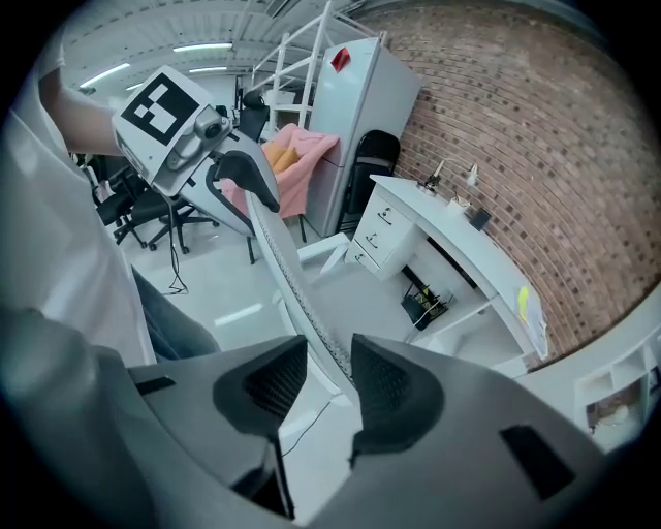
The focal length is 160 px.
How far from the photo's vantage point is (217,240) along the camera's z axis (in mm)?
1184

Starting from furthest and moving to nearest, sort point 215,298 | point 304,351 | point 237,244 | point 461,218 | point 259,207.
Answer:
1. point 237,244
2. point 215,298
3. point 461,218
4. point 259,207
5. point 304,351

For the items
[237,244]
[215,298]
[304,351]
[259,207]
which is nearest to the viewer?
[304,351]

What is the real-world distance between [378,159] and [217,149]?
118.9 cm

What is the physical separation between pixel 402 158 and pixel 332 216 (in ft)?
2.604

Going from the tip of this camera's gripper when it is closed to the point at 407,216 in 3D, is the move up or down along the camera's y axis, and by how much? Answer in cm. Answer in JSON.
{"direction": "up", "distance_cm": 27.8}

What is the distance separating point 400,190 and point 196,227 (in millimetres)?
1708

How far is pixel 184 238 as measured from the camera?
110.2 cm

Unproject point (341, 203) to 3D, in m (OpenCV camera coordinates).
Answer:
(0.093, -0.458, 1.206)

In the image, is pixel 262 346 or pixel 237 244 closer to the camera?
pixel 262 346

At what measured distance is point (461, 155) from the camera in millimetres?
761

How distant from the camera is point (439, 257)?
1.035 m

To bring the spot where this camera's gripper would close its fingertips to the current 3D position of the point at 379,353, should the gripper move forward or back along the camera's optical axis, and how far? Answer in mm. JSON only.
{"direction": "back", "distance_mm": 38}

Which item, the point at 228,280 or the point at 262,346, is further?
the point at 228,280

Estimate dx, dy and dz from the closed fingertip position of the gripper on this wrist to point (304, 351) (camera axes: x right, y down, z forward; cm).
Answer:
(-1.0, 0.8, -1.1)

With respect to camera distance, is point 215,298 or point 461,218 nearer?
point 461,218

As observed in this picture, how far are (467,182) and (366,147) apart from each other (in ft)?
2.422

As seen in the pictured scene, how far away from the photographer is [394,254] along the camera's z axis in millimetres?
924

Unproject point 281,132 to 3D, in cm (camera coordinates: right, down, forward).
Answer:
(-40.6, -107.6, 107.3)

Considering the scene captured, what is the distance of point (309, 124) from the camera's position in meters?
1.040

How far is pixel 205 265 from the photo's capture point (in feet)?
3.313

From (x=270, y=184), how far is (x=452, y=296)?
1.379 m

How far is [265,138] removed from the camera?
5.685 feet

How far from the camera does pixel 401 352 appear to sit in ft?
0.215

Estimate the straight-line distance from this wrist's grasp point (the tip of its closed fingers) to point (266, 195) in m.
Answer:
0.165

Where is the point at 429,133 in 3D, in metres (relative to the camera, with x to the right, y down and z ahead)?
(0.752, -0.958, 0.870)

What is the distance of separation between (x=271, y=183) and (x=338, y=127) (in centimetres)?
102.3
